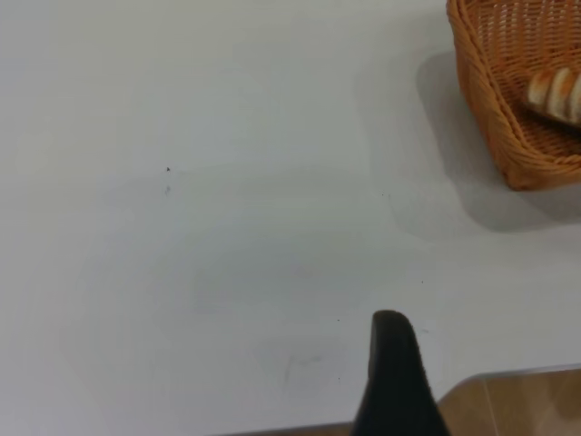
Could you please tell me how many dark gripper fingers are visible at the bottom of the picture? Just one.
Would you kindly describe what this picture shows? A mostly empty white table is seen from above, with a brown woven basket holding a bread-like item at the upper right and a dark gripper finger at the bottom.
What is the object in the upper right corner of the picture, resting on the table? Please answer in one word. Basket
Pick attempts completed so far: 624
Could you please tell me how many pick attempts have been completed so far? So far, 624 pick attempts have been completed.
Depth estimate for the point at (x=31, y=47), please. 57.0 cm
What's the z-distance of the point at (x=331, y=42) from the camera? 57.1 cm
